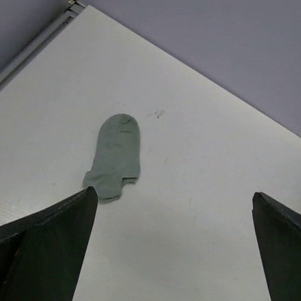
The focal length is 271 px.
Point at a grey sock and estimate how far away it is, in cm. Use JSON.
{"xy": [114, 158], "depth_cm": 46.2}
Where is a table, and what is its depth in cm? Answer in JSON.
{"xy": [206, 204], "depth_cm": 51.6}
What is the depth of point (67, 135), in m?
0.454
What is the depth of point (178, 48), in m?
0.616
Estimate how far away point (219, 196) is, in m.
0.534
